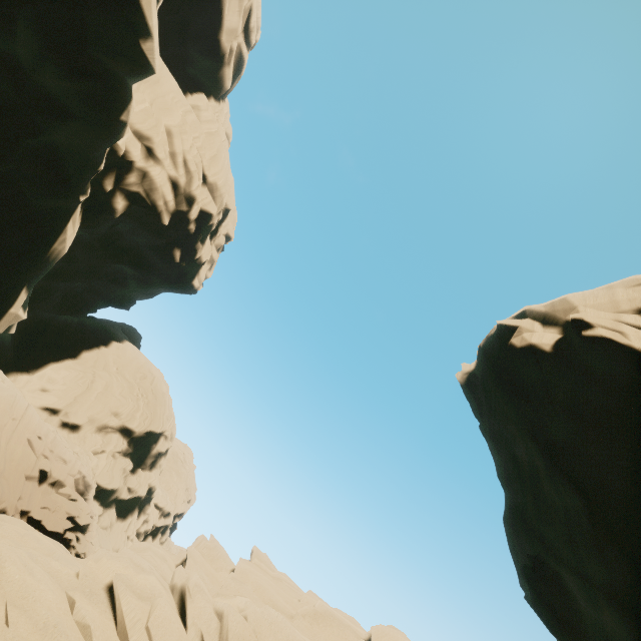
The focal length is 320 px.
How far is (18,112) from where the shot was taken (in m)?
15.1

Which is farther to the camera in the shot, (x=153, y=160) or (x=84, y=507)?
(x=153, y=160)

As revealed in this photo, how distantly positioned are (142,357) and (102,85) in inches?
1057

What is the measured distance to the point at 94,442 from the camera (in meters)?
26.3

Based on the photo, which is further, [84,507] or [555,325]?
[84,507]

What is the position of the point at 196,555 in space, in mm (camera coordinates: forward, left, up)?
(8391, 3238, -6149)

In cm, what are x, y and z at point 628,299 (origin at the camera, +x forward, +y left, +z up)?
(1196, -1149, 77)

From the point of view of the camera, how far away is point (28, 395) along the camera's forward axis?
950 inches

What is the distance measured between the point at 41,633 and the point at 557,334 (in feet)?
55.0

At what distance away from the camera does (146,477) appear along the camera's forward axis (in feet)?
116

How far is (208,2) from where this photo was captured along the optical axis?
31.6m

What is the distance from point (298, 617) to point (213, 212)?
36.7 metres

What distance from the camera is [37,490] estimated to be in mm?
17812

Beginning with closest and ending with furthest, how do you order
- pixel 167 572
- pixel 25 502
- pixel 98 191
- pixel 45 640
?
pixel 45 640
pixel 167 572
pixel 25 502
pixel 98 191

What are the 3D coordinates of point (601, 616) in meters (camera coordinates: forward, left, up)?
(9.20, -8.06, -8.49)

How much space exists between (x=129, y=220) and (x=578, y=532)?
112 feet

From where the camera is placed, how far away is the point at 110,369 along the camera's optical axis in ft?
101

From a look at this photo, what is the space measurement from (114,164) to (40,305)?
15.8 metres

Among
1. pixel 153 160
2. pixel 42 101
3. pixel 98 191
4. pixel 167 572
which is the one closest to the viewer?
pixel 167 572

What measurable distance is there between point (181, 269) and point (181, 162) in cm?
1561

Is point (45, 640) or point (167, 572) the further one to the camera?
point (167, 572)

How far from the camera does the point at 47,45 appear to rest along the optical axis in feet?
45.1

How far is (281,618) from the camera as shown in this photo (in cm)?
598
